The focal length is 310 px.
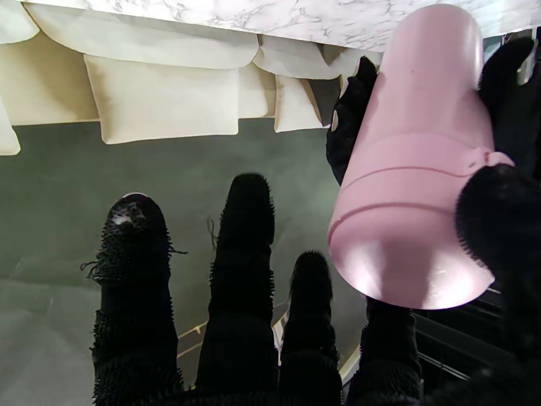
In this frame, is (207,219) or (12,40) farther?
(207,219)

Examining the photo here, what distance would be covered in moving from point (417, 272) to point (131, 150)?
0.614 m

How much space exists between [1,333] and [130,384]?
0.555m

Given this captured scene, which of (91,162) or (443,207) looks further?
(91,162)

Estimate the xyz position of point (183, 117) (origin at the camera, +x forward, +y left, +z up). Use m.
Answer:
(0.669, 0.183, 0.181)

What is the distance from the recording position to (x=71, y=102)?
20.75 inches

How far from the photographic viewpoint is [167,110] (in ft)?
2.105

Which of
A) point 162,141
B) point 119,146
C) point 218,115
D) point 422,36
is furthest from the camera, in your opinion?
point 218,115

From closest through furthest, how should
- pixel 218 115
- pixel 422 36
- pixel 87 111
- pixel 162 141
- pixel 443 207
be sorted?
pixel 443 207 < pixel 422 36 < pixel 87 111 < pixel 162 141 < pixel 218 115

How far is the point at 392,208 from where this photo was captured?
0.093m

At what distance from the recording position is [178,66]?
2.092ft

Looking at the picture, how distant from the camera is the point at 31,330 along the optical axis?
497 millimetres

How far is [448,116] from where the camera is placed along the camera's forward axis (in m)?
0.117

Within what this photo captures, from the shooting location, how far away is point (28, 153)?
19.21 inches

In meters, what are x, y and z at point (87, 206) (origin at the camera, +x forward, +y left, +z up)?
(0.555, 0.316, -0.006)

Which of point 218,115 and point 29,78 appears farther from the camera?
point 218,115

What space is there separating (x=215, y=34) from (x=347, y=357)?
3.756 feet

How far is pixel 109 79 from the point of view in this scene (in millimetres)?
561

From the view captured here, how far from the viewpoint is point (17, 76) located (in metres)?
0.474

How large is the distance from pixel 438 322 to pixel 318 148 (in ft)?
9.195

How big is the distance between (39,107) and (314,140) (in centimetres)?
71.3

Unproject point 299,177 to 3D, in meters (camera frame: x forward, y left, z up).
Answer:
(0.957, -0.092, 0.080)

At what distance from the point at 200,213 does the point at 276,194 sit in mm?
244
